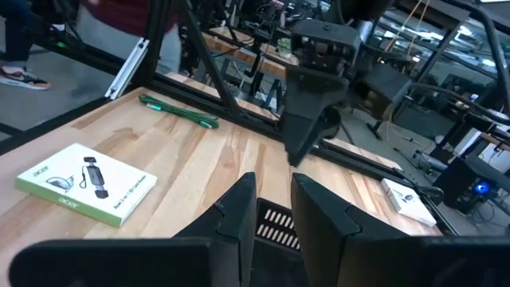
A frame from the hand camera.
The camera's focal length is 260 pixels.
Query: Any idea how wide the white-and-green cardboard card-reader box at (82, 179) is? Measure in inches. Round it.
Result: My estimate is 5 inches.
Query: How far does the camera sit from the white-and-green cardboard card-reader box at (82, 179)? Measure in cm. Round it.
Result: Approximately 29 centimeters.
